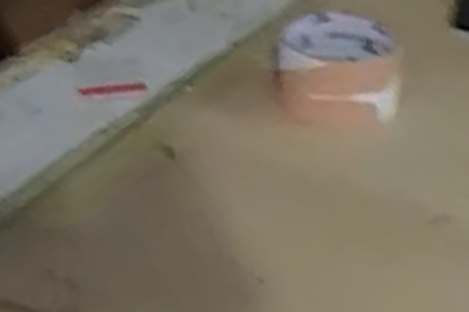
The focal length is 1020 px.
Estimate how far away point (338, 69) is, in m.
0.702
